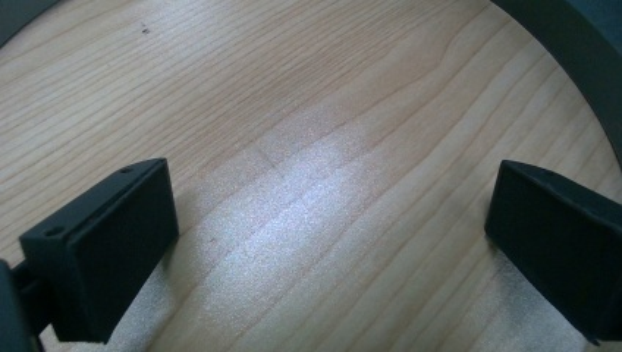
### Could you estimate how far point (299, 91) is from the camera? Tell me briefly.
The distance from the camera to point (299, 91) is 116 millimetres.

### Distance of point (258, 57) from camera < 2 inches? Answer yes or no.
No

